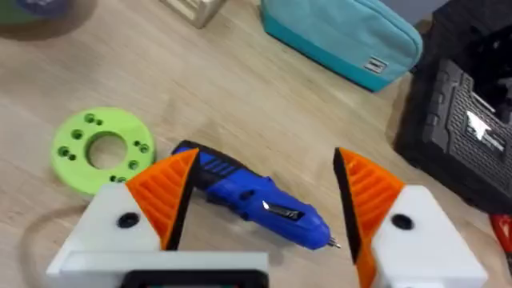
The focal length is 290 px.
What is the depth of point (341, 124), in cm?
42.2
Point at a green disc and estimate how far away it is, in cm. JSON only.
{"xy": [102, 121], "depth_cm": 28.6}
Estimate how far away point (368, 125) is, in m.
0.441
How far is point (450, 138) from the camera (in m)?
0.411
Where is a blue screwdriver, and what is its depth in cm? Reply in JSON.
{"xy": [238, 189], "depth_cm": 30.6}
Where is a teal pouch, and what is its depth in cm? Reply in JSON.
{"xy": [349, 33], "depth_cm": 38.0}
